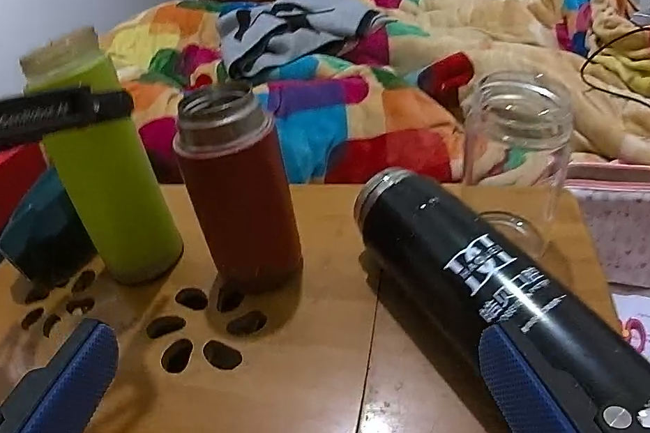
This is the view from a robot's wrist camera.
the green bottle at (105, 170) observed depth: 25.4 cm
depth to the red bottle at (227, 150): 21.8 cm
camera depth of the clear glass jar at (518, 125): 21.2 cm
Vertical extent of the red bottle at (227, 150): 12.9 cm
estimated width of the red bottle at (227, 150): 5.6 cm
